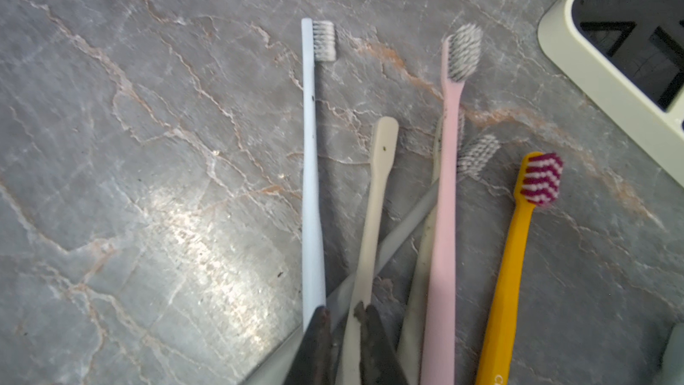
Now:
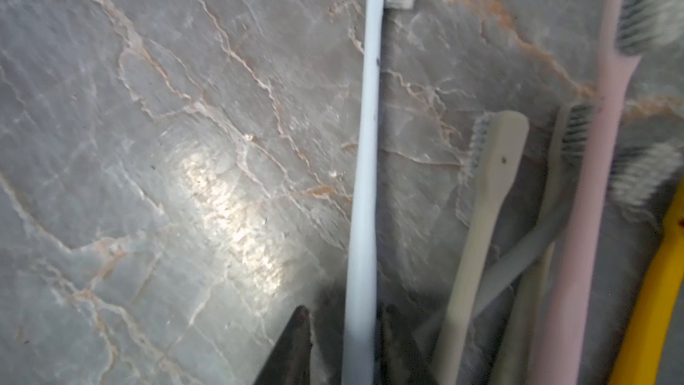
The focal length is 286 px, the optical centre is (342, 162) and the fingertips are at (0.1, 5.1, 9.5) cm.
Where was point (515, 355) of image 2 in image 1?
[417, 297]
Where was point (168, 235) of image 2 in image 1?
[151, 232]
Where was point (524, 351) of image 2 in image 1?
[424, 294]
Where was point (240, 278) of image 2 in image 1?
[210, 262]
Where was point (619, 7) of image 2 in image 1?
[447, 53]
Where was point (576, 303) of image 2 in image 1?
[445, 252]
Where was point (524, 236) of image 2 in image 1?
[413, 209]
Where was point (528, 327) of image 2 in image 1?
[425, 276]
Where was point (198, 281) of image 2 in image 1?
[176, 268]
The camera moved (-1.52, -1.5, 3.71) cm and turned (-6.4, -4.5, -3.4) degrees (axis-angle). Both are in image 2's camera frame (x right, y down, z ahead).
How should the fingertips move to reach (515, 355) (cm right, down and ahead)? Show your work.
In image 1: (417, 297)
Lens distortion: small
Without the rotation = (417, 297) rotated by (6.4, 4.5, 3.4) degrees = (430, 267)
Shift in y = 267 − 355 = -88 px
Pixels from centre = 267 − 162 = 105 px
Depth = (focal length × move down − pixels from centre × move ahead) / shift = (286 × (-1.5) − 105 × 3.71) / (-88) = (-429 − 389.55) / (-88) = -818.55 / (-88) = 9.3 cm
Right of the camera ≈ 5.6 cm
Down from the camera ≈ 5.9 cm
Offset = (right, down, depth) − fingertips = (5.6, 5.9, 9.3) − (0.1, 5.1, 9.5) = (5.5, 0.8, -0.2) cm
If I closed now, would that point be between the fingertips? no
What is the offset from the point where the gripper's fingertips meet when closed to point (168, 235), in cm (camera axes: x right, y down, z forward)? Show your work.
In image 1: (151, 232)
Lens distortion: small
Without the rotation = (151, 232) rotated by (6.4, 4.5, 3.4) degrees = (182, 186)
Shift in y = 186 − 235 = -49 px
Pixels from centre = 186 − 162 = 24 px
Depth = (focal length × move down − pixels from centre × move ahead) / shift = (286 × (-1.5) − 24 × 3.71) / (-49) = (-429 − 89.04) / (-49) = -518.04 / (-49) = 10.6 cm
Right of the camera ≈ -6.5 cm
Down from the camera ≈ 2.5 cm
Offset = (right, down, depth) − fingertips = (-6.5, 2.5, 10.6) − (0.1, 5.1, 9.5) = (-6.6, -2.6, 1.1) cm
If I closed now, would that point be between the fingertips? no
